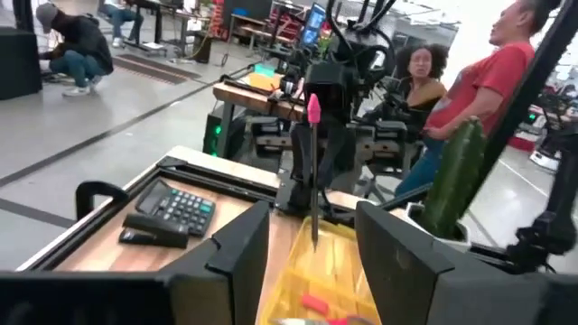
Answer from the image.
Figure out whether the spot at column 88, row 44 or the spot at column 105, row 88 is nearer the camera. Format: JSON
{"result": "spot at column 88, row 44"}
Which is farther away in this picture, the spot at column 101, row 75 or the spot at column 519, row 58? Format: JSON
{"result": "spot at column 101, row 75"}
What is the distance between the camera and the spot at column 68, row 141? Give it in metres. Format: JSON
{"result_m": 2.4}
Is the spot at column 34, row 155 nearer the camera than the spot at column 22, row 76, or is it the reverse? Format: JSON
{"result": "spot at column 34, row 155"}
Between the spot at column 105, row 88 and the spot at column 88, row 44, how far is it? Give it in metres. Format: JSON
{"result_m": 0.6}
